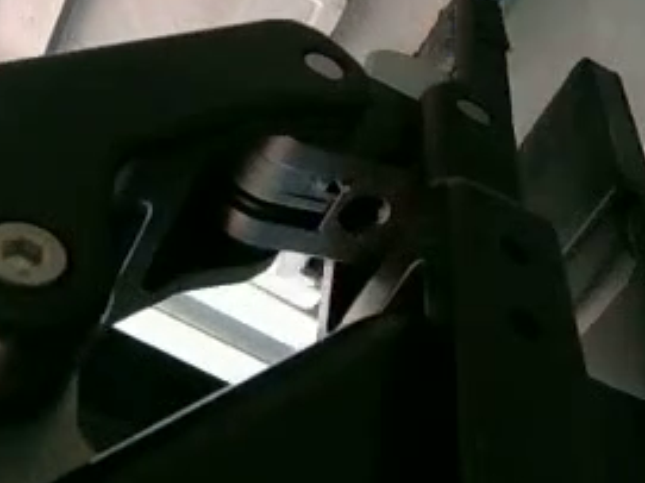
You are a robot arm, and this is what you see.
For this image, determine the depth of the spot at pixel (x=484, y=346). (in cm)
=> Roughly 8.2 centimetres.
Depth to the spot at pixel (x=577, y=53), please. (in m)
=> Roughly 0.188 metres.
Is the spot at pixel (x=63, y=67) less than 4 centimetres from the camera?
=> No.
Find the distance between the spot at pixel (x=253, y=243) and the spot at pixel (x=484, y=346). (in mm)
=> Roughly 39 millimetres.
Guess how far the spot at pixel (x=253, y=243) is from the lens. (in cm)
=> Roughly 11.3 centimetres.
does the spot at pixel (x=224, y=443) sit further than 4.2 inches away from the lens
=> No.
